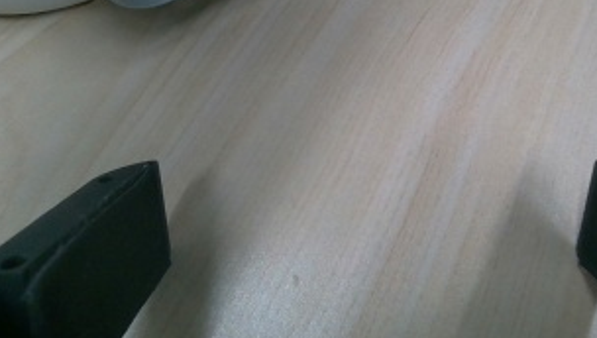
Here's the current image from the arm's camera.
Q1. Distance of point column 521, row 4 relative to point column 220, row 317, in cm? Roughly is fine.
A1. ~12 centimetres

Q2. i need the depth for point column 75, row 276
Report lengths in cm. Roughly is fine.
A2. 6 centimetres, roughly.

Q3. What distance is there between point column 279, row 57 and point column 293, row 207, in cm? Roughly is fine.
A3. Somewhere around 5 centimetres.

